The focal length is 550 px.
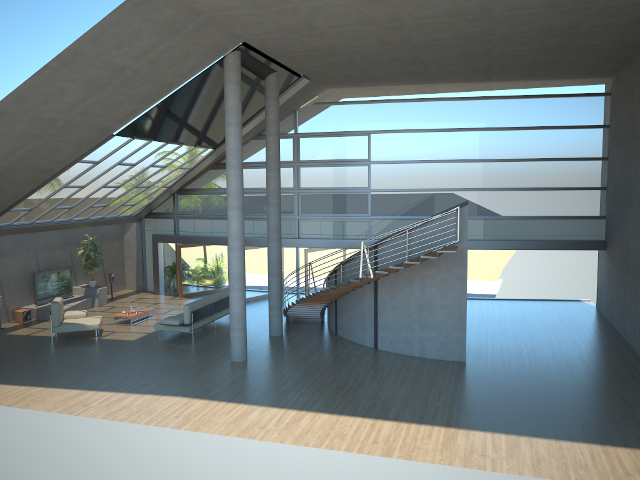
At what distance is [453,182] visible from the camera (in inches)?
689

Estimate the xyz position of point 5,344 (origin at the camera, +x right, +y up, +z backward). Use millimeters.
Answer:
(-8127, -2693, -14342)

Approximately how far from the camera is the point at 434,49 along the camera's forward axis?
1282 cm

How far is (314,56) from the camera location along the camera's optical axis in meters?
13.4

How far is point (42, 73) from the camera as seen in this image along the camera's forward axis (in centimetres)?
942

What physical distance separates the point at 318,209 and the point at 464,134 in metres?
5.21

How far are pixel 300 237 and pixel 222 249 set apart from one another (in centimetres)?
410

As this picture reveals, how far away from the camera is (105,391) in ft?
35.7

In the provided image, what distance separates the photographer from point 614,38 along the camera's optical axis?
12050 mm

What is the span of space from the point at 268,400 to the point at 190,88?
7.18 metres

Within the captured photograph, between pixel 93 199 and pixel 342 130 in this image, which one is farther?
pixel 342 130

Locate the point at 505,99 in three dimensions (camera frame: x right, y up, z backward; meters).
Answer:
(5.72, 4.33, -17.10)

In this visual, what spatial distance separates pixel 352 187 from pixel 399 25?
7568mm

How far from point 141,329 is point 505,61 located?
12.2 meters

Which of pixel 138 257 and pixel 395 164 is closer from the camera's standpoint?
pixel 395 164

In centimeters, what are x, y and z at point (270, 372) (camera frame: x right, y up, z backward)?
(-105, -285, -1190)

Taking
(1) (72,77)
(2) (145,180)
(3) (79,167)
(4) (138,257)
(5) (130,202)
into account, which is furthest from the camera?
(4) (138,257)

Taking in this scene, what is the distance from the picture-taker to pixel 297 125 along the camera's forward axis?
18.4 metres

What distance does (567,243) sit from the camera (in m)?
17.0

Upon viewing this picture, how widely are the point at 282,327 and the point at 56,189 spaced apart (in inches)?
274

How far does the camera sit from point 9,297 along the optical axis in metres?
16.8

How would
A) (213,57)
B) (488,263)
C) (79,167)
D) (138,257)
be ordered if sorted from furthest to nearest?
(488,263)
(138,257)
(79,167)
(213,57)
